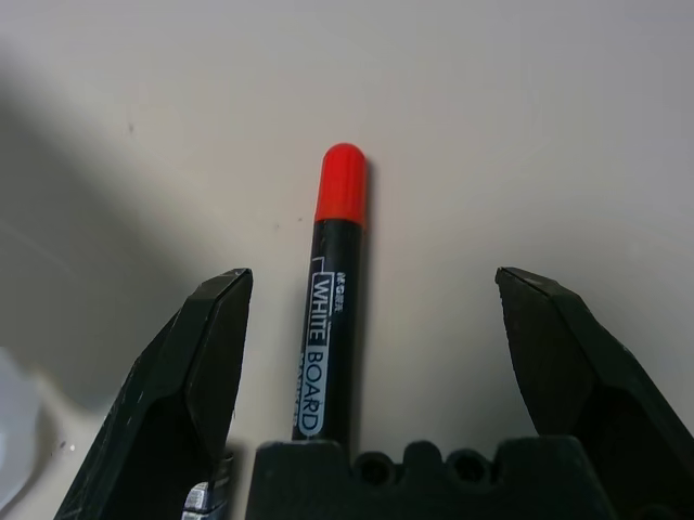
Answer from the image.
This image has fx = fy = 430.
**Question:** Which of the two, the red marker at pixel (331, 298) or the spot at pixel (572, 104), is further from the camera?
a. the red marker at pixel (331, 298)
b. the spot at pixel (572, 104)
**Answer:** b

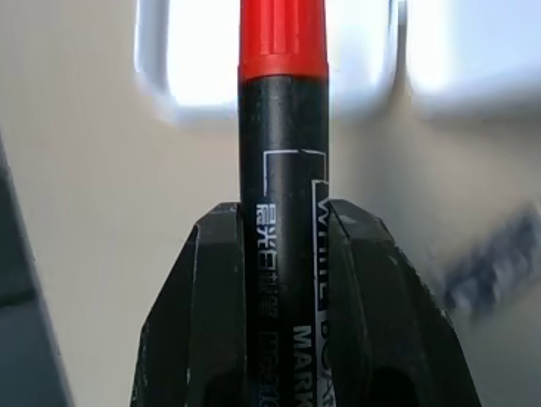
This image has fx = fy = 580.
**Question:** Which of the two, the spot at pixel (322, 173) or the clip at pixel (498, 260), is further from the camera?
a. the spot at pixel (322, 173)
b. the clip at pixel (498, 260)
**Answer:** b

